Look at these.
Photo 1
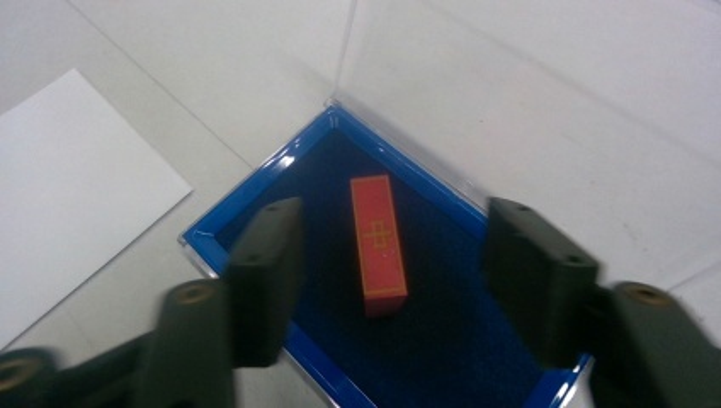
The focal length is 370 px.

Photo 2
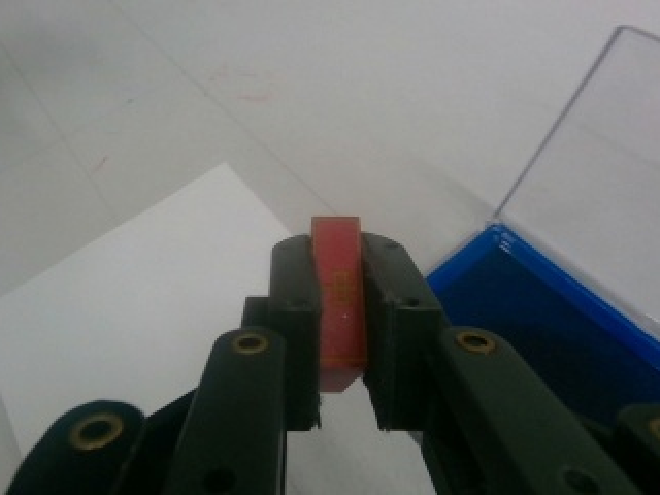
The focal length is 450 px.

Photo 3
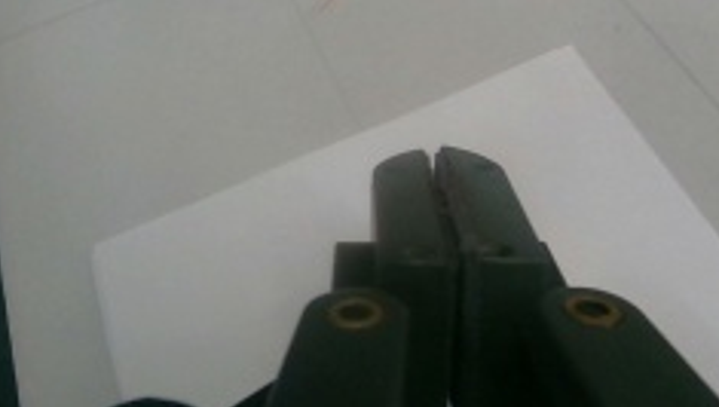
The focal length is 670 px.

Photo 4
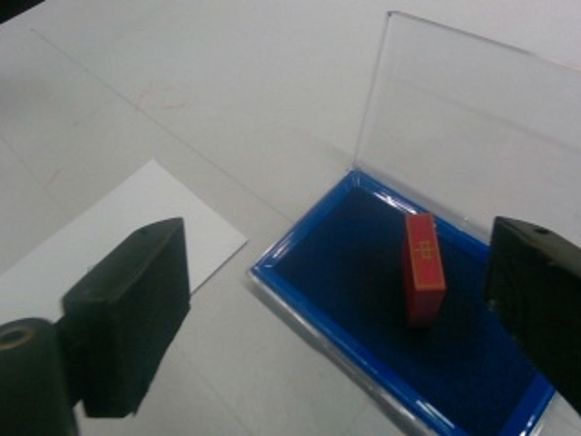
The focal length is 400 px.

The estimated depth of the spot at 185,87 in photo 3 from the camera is 20.6 cm.
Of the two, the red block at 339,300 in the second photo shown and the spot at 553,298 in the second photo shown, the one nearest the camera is the red block at 339,300 in the second photo shown.
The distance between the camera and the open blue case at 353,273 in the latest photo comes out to 19.0 cm.
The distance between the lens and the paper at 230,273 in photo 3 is 17.5 cm.
